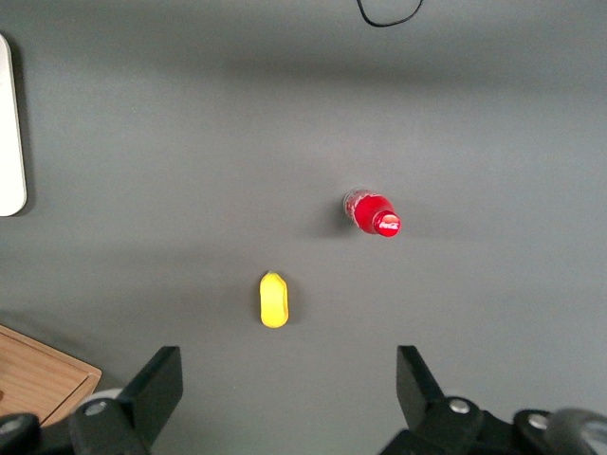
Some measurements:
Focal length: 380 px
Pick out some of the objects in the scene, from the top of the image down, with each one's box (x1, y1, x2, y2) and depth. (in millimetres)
red bottle: [344, 189, 401, 237]; 462 mm
yellow object: [260, 272, 288, 328]; 571 mm

